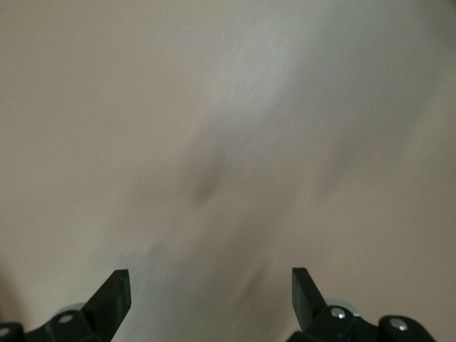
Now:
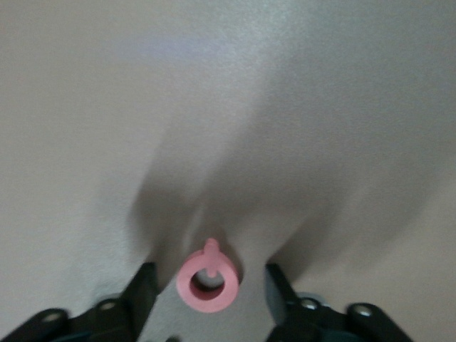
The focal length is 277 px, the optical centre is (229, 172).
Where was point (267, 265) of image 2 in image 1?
on the gripper
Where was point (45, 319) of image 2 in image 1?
on the gripper
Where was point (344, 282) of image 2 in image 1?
out of view
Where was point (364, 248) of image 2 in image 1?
out of view
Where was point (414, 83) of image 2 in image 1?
out of view
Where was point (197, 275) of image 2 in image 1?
out of view
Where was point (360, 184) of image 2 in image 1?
out of view
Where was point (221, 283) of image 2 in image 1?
out of view
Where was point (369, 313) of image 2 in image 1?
on the gripper
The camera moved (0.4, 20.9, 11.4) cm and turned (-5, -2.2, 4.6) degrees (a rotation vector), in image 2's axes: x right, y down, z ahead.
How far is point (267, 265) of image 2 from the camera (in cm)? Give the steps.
In image 1: it moves with the camera, so can't triangulate
Depth ≈ 14.8 cm
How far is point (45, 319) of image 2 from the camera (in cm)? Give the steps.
In image 1: it moves with the camera, so can't triangulate
Depth ≈ 10.0 cm
